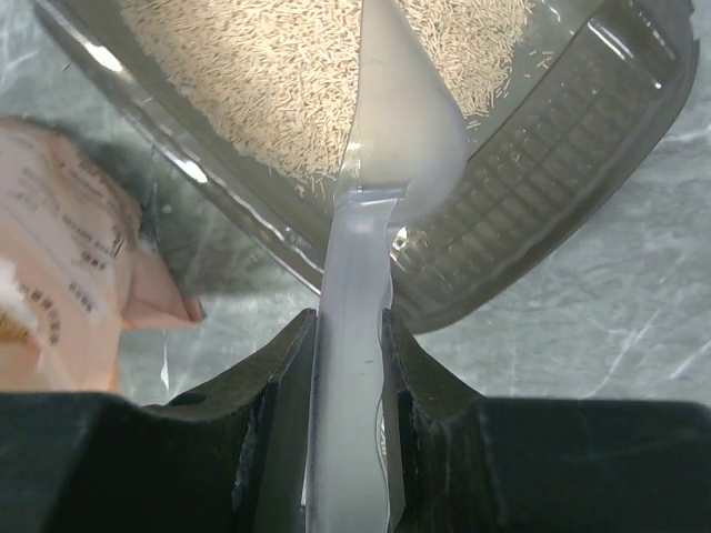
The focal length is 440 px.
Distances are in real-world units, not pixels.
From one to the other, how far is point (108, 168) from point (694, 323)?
46.6 centimetres

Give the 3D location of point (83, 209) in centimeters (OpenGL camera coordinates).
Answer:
(-17.2, 3.4, -26.6)

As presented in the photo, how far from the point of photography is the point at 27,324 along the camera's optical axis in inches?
7.58

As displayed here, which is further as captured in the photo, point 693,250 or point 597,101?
point 693,250

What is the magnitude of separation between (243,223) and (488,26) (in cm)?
21.0

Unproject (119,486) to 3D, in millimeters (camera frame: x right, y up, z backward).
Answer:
(-21, -19, -37)

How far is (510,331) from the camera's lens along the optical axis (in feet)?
1.11

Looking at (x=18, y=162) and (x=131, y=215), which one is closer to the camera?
(x=18, y=162)

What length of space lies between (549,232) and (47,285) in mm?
265

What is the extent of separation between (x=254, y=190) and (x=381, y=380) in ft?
0.51

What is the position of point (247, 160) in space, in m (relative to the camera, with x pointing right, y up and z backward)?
(-0.086, 0.076, -0.321)

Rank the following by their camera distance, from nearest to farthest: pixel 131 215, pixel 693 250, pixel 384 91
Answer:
1. pixel 384 91
2. pixel 131 215
3. pixel 693 250

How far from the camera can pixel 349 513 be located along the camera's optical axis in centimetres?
11.6

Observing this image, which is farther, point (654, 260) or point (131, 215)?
point (654, 260)

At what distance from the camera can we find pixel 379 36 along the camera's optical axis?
0.16m

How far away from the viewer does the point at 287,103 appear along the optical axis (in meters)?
0.30

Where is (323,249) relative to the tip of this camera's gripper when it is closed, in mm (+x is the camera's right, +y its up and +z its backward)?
(-18, 27, -103)

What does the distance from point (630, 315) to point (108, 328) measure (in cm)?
36.3

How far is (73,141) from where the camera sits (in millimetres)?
332

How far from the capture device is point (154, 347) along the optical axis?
36.2 cm

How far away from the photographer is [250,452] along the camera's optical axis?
64 millimetres

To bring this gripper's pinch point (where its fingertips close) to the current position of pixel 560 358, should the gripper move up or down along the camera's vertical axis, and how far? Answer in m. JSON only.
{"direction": "down", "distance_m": 0.055}

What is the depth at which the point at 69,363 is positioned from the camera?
0.21 m

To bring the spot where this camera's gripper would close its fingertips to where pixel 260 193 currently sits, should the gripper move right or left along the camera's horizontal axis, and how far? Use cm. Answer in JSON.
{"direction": "left", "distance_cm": 5.3}

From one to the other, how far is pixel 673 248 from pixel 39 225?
409 mm

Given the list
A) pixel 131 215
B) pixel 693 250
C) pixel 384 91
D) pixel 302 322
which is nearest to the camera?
pixel 302 322

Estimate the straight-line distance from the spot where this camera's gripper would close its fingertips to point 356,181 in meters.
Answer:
0.05
